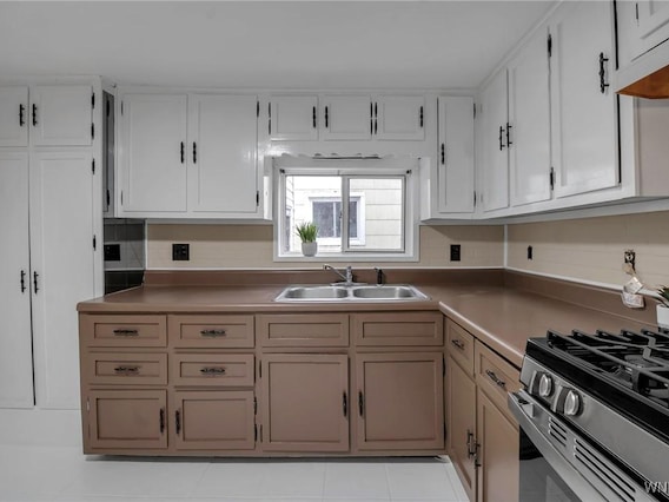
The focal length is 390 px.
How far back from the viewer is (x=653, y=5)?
108 centimetres

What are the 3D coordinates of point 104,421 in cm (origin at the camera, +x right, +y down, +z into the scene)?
(-122, 91, 208)

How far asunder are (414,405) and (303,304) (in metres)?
0.79

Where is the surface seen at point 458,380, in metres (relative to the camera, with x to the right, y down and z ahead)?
(0.58, 0.60, 1.81)

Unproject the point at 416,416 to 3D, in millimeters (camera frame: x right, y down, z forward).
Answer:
(432, 872, 2043)

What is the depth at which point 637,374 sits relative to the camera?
71 cm

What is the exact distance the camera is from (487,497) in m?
1.48

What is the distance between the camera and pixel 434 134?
97.9 inches

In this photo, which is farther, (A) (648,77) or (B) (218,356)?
(B) (218,356)

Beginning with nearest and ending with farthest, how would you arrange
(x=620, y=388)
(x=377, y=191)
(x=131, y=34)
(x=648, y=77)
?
(x=620, y=388) < (x=648, y=77) < (x=131, y=34) < (x=377, y=191)

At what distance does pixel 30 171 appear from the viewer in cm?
233

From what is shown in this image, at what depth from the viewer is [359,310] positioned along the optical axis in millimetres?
2042

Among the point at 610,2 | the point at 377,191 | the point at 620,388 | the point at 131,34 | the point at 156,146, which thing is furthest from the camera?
the point at 377,191

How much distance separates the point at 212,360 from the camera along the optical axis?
2043 mm

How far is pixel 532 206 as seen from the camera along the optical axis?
1784 millimetres

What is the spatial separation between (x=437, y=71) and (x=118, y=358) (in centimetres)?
237

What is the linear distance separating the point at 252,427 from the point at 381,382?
2.36 ft

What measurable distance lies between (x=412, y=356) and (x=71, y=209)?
85.0 inches

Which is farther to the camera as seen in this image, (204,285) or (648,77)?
(204,285)

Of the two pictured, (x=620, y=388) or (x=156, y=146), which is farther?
(x=156, y=146)

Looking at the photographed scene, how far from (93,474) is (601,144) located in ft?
8.98

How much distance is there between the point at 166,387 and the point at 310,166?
1.67 meters

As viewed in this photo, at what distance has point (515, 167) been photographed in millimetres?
1953
